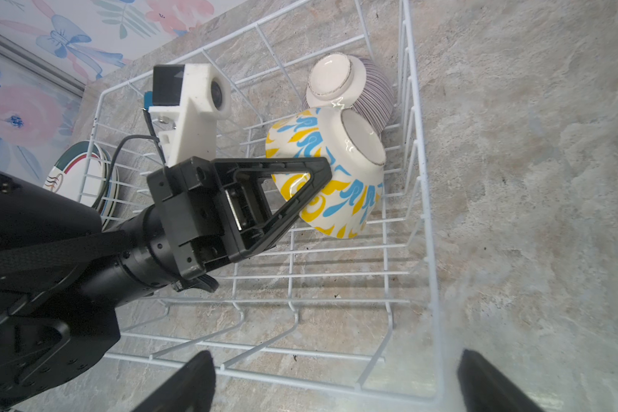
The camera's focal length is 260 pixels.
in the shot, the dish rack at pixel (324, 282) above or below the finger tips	Above.
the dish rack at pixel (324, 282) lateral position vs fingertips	1.2 centimetres left.
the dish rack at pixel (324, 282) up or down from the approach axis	Down.
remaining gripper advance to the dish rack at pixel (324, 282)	18.2 centimetres.
